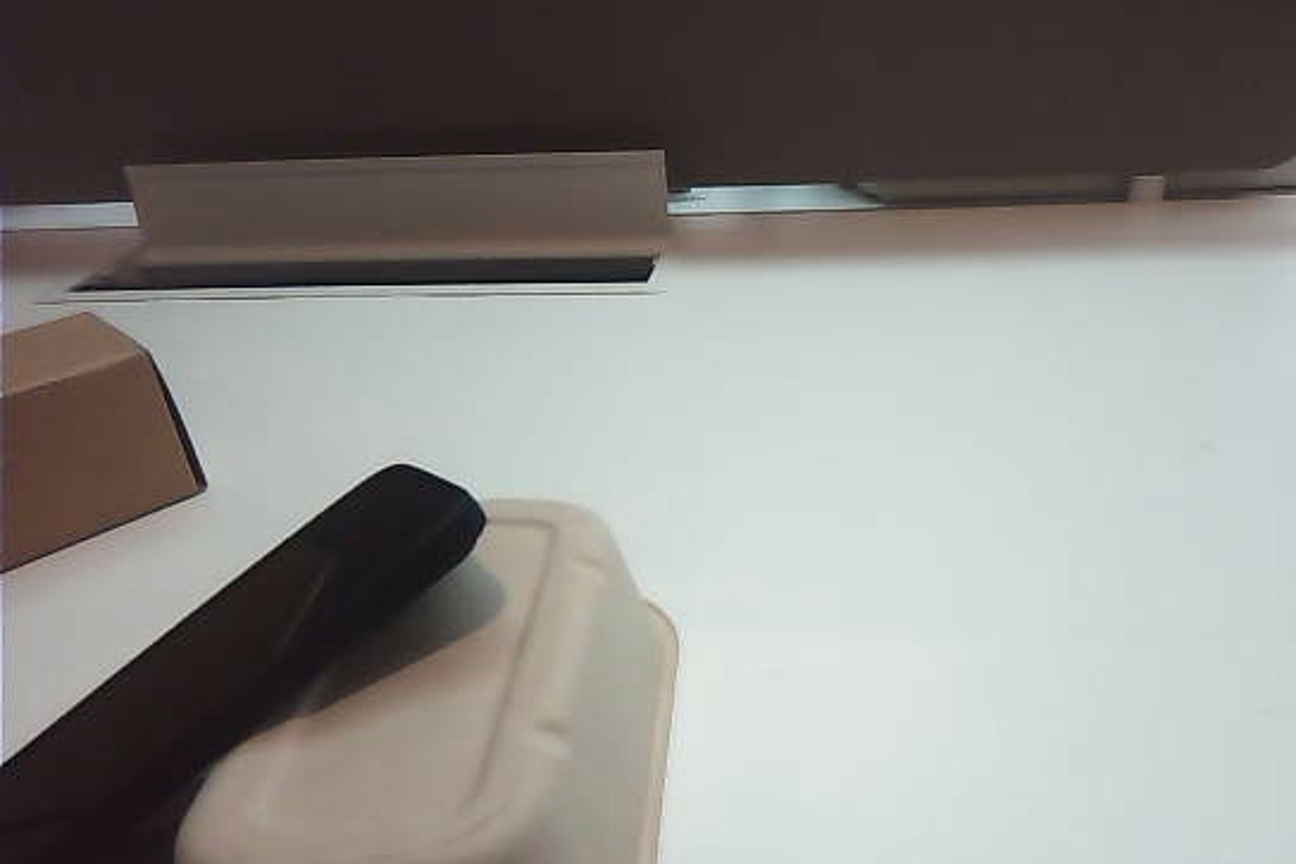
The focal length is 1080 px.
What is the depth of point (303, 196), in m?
0.733
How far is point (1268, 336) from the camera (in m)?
0.544
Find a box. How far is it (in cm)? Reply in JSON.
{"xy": [98, 453], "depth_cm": 42.1}
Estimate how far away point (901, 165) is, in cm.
73.6
